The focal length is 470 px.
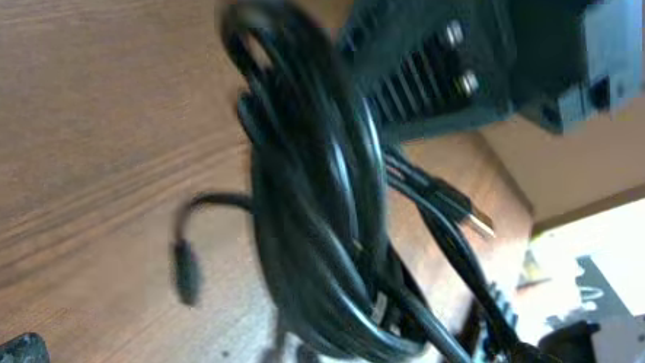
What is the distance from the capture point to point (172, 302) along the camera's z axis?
33.5 cm

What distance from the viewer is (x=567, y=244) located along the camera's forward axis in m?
2.531

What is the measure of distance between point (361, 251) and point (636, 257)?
9.105 ft

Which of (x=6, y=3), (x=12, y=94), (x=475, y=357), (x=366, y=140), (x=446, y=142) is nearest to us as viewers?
(x=366, y=140)

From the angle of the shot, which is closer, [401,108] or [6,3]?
[401,108]

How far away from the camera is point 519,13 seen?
0.158m

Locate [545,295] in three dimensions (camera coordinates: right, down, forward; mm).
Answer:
(1120, 576, 2453)

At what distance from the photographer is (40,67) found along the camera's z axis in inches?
13.69

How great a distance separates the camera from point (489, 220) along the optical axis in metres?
0.778

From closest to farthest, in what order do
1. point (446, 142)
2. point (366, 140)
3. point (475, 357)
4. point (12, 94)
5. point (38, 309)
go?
1. point (366, 140)
2. point (38, 309)
3. point (12, 94)
4. point (475, 357)
5. point (446, 142)

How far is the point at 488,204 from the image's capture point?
0.801m

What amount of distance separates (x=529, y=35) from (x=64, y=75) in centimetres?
33.9

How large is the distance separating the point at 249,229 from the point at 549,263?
2.327 meters

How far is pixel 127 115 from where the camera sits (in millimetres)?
383

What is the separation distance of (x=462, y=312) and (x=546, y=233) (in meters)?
0.426

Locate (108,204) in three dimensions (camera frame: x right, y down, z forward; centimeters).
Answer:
(-15.7, 1.7, 33.5)

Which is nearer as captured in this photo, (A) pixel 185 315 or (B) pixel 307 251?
(B) pixel 307 251

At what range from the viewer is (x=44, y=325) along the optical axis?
0.270m

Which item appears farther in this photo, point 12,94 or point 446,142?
point 446,142

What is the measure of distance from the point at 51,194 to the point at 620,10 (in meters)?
0.323

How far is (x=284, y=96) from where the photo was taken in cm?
12.2

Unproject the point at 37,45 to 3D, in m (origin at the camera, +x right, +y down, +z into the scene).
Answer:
(-0.224, -0.106, 0.355)

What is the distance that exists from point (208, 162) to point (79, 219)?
0.133m
